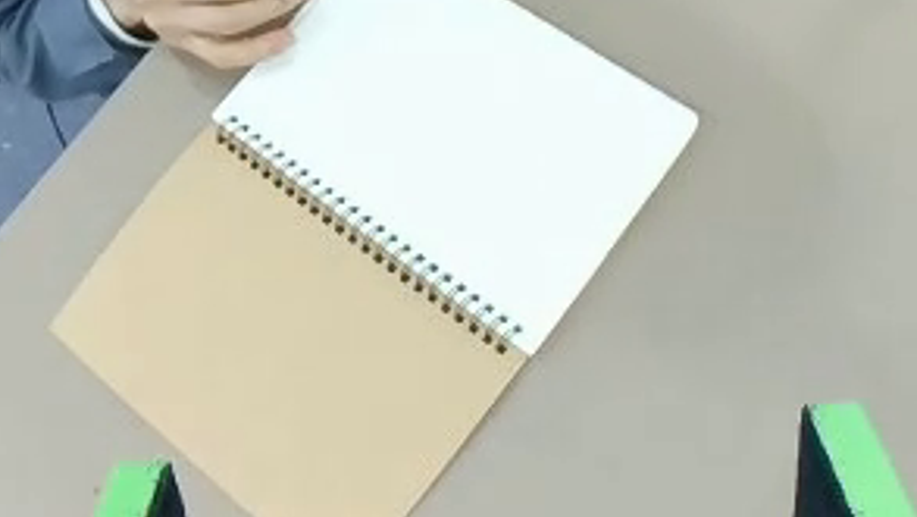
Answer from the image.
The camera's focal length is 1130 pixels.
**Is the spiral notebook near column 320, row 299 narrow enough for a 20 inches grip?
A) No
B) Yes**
B)

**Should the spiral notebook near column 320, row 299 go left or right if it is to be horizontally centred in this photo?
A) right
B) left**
A)

